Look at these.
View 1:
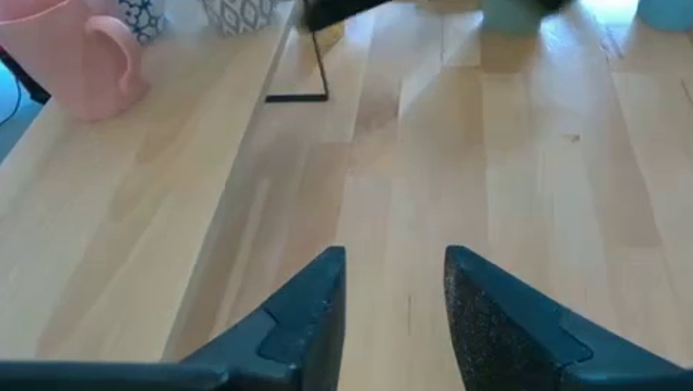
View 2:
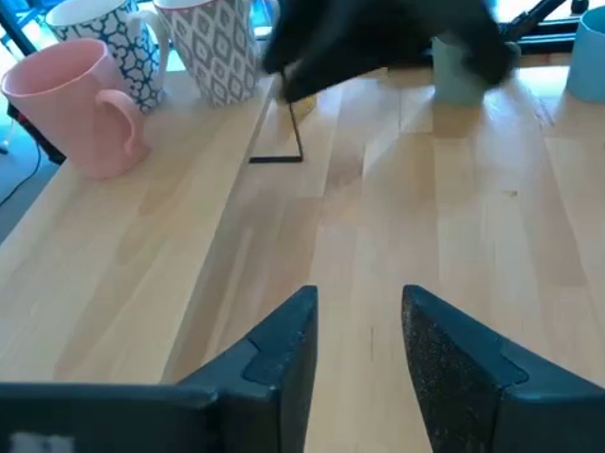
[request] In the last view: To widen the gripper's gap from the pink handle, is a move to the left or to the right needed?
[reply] right
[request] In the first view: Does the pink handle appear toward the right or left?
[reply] left
